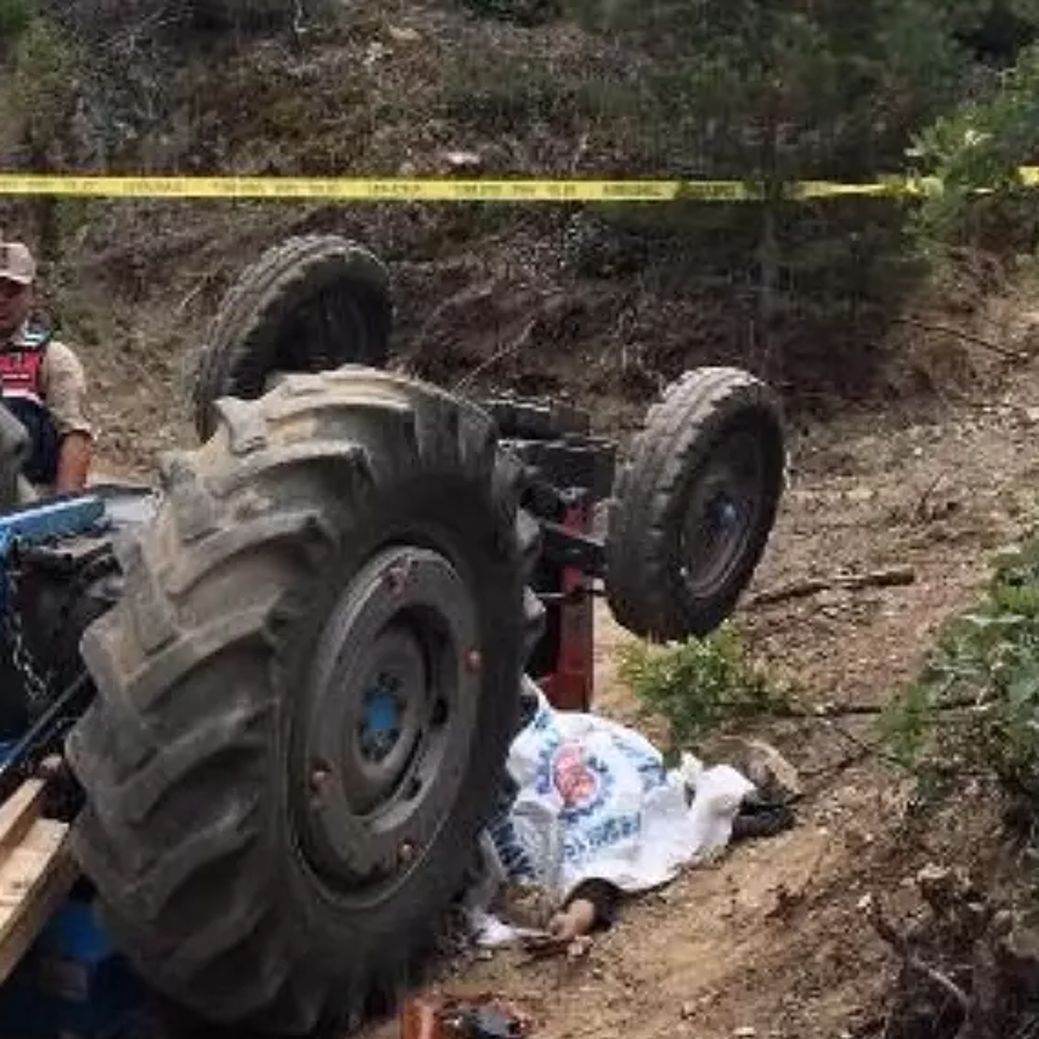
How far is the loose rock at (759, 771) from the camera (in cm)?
612.5
